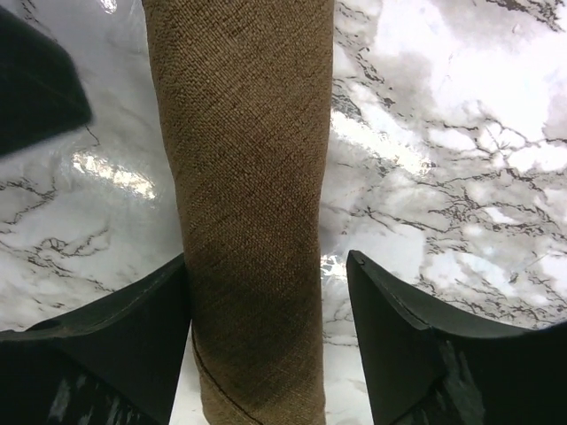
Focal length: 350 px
- Camera distance of the surface at 170,290? Tell me briefly.
- The surface at 170,290 has a depth from the camera of 11.1cm.
- The surface at 170,290 is how far from the surface at 162,106? Tell me briefly.
- The straight-line distance between the surface at 162,106 and the surface at 170,290 is 5.8cm.
- Checking: how far is the surface at 511,46 from my camera right now? Tell me briefly.
- From the viewpoint of this photo, the surface at 511,46 is 14.4cm away.
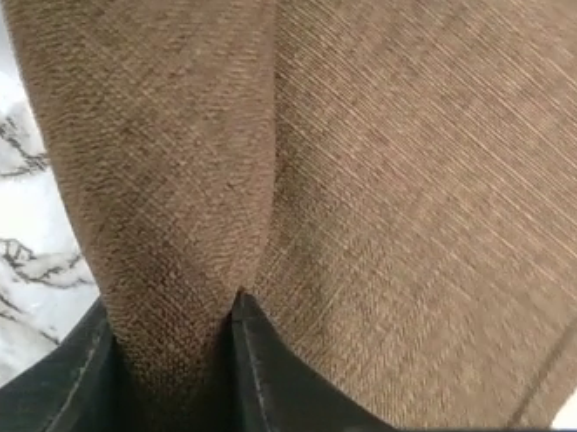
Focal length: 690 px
- Camera distance of the surface at 386,68? Tell me briefly.
- The surface at 386,68 has a depth from the camera of 15.2cm.
- The surface at 316,286 is how far from the surface at 562,115? Tell me briefly.
- The straight-line distance between the surface at 562,115 and the surface at 316,286 is 6.9cm.
- Checking: how far is the surface at 525,380 from my camera right now? Tell me briefly.
- From the viewpoint of this photo, the surface at 525,380 is 17.6cm away.
